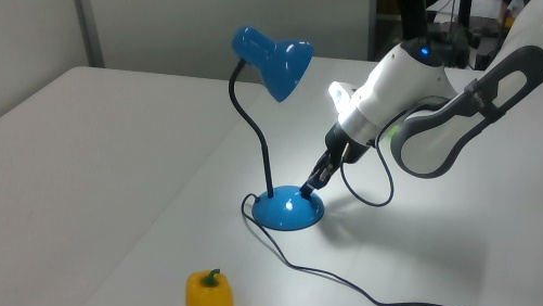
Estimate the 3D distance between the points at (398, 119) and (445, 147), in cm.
13.8
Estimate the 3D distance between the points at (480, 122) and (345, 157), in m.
0.266
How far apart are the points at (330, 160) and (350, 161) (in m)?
0.036
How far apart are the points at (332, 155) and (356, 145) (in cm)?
4.8
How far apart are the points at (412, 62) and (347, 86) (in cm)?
16.5
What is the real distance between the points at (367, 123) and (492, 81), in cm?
22.6
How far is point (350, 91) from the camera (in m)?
1.125
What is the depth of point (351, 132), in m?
1.102
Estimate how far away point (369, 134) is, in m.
1.094
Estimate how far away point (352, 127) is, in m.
1.096
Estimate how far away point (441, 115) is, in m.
0.964
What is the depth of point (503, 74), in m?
0.909
